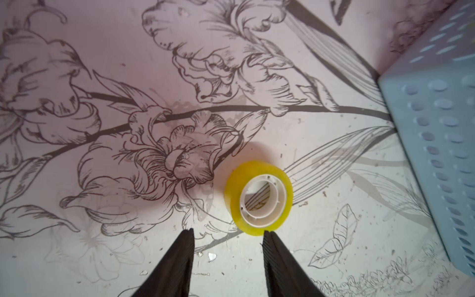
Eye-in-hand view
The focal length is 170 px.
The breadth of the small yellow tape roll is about 4.9 cm.
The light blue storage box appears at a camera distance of 12.4 cm.
